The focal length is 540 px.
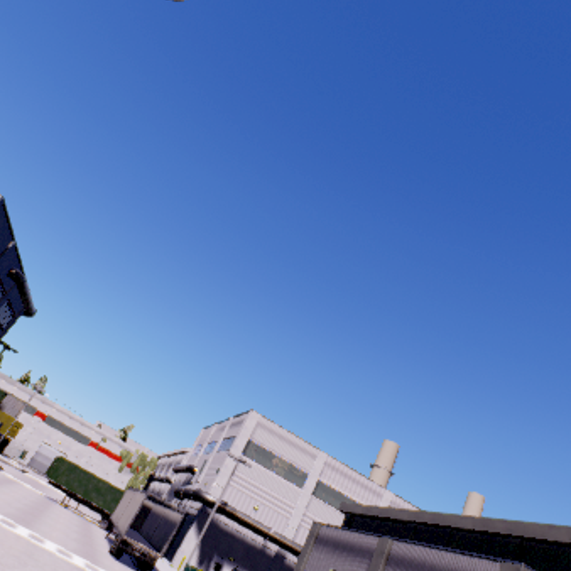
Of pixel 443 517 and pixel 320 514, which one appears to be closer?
pixel 443 517

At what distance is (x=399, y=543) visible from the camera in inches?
925

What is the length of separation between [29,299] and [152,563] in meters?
29.7

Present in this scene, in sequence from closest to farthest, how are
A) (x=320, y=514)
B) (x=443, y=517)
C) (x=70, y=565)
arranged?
(x=70, y=565), (x=443, y=517), (x=320, y=514)

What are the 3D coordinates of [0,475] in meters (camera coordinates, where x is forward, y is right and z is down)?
(47.76, -24.73, 16.43)

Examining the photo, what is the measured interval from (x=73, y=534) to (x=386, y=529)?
2191 centimetres

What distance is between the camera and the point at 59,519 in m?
38.4

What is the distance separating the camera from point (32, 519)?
30.4 meters

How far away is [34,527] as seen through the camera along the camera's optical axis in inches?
1083

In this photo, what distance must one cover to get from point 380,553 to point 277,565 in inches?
1174

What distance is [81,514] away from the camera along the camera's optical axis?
181 feet

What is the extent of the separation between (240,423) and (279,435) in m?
4.53

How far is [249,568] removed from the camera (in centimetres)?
4932

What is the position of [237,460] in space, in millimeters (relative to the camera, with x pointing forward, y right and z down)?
(48593, -4256, 15412)

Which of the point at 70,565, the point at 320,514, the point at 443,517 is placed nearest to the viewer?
the point at 70,565

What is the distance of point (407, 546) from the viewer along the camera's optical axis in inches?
899

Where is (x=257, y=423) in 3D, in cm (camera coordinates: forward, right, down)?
(5351, -271, 1338)

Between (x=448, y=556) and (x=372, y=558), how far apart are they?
5.01m

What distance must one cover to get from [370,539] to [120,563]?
630 inches

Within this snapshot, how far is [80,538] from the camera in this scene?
3402cm

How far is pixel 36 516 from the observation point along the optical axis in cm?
3277

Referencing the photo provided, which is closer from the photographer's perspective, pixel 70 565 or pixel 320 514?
pixel 70 565
